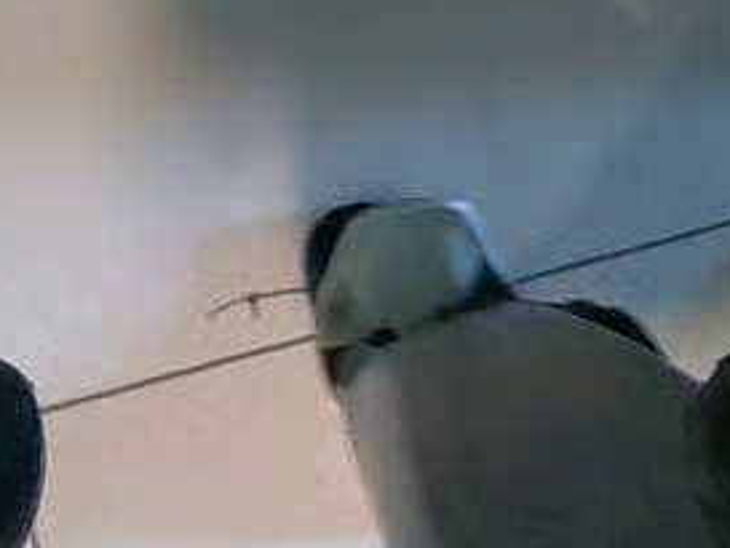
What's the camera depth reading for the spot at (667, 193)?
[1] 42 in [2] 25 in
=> 2
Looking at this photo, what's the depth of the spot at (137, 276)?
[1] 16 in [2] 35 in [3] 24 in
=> 3
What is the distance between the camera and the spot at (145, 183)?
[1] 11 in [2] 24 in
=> 2
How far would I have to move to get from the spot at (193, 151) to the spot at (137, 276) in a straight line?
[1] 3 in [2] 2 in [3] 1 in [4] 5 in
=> 1
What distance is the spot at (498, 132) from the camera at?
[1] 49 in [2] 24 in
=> 2
